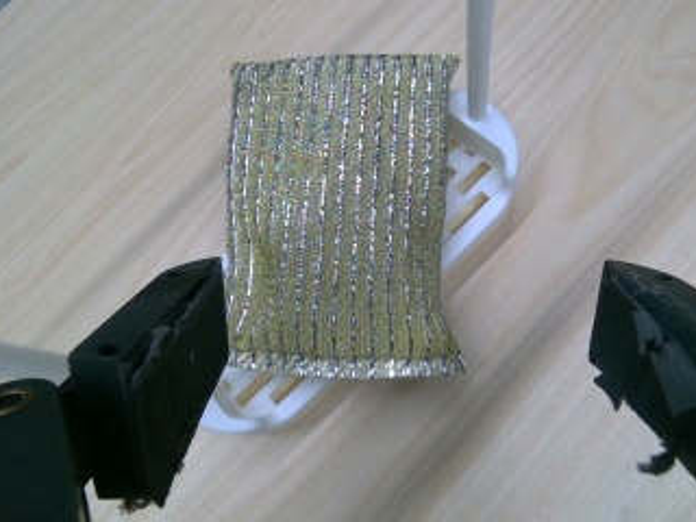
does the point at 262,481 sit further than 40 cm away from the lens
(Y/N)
N

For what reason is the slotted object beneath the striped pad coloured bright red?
It is white, not red.

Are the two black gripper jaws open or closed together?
The two jaws are open, with a wide gap between them.

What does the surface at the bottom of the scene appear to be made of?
The surface appears to be made of light-coloured wood or a wood-grain laminate.

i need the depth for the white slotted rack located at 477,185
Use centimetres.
approximately 19.3 cm

